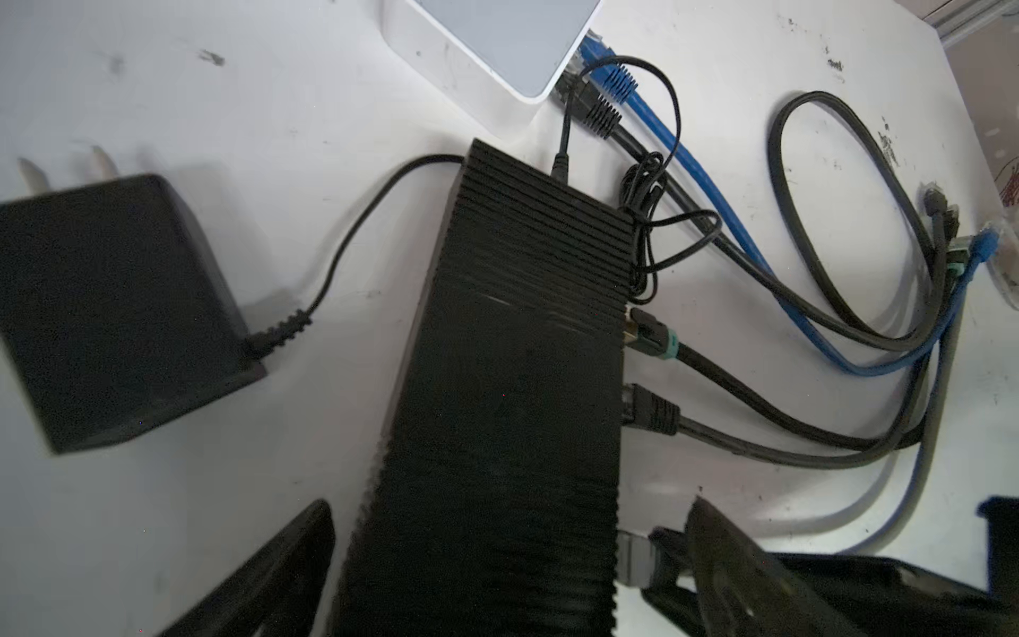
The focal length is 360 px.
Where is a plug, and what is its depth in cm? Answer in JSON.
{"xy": [632, 556], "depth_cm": 10.7}
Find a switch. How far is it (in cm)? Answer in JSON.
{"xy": [512, 359], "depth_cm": 10.6}
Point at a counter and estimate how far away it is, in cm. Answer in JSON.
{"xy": [276, 110], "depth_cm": 12.0}
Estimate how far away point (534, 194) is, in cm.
12.3
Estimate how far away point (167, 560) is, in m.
0.088
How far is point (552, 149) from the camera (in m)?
0.165
